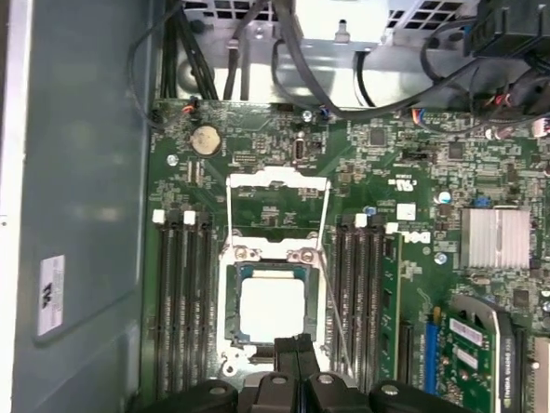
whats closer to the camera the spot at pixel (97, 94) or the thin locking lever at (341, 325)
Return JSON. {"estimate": "spot at pixel (97, 94)"}
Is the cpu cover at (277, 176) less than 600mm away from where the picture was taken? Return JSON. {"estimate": true}
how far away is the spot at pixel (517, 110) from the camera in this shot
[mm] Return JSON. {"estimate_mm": 266}
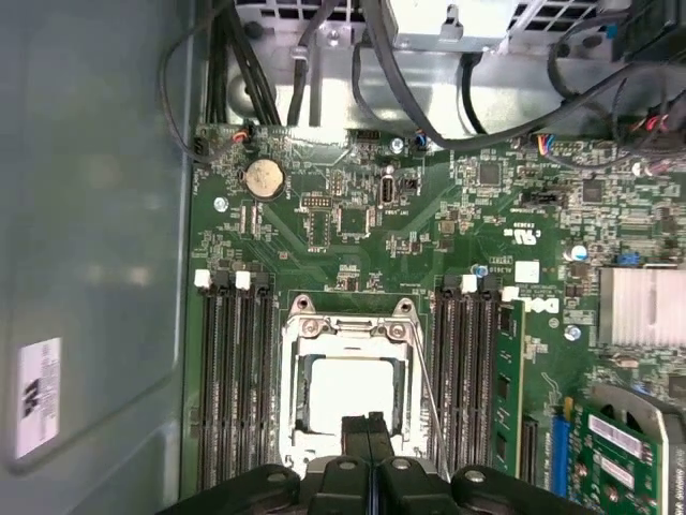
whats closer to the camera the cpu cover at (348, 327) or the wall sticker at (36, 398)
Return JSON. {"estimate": "wall sticker"}
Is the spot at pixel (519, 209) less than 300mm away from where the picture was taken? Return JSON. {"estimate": true}
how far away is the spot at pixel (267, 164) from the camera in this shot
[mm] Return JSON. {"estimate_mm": 226}
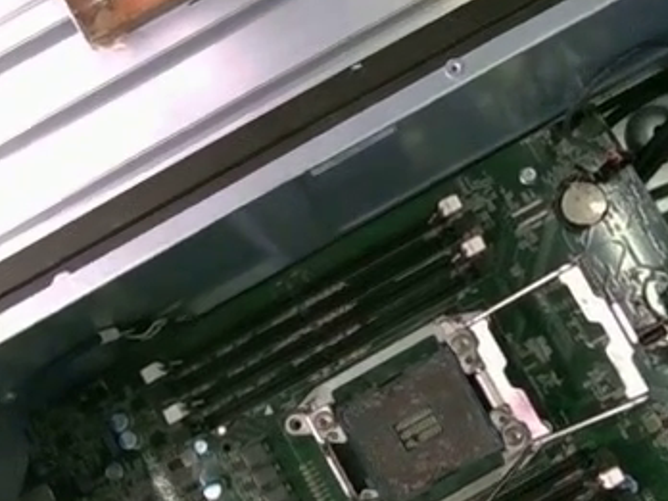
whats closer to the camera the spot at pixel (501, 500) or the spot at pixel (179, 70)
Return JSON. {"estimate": "spot at pixel (501, 500)"}
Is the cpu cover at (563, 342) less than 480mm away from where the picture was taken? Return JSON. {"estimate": true}
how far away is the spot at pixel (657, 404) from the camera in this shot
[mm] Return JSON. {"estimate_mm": 324}
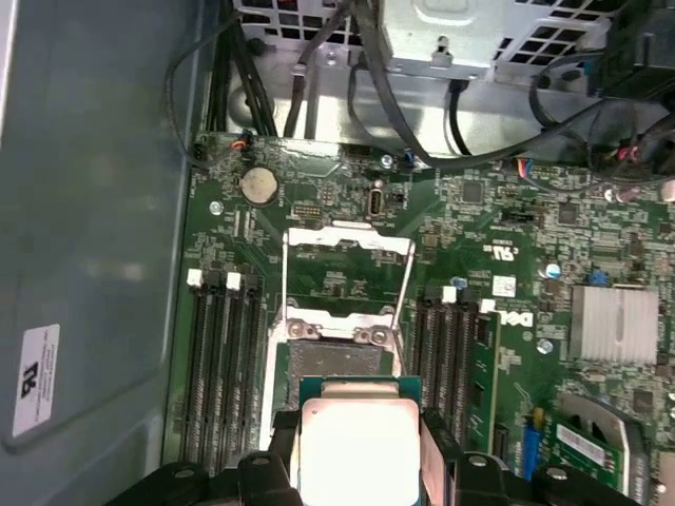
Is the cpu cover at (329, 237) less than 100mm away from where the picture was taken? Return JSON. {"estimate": false}
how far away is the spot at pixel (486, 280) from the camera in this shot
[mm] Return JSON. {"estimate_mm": 242}
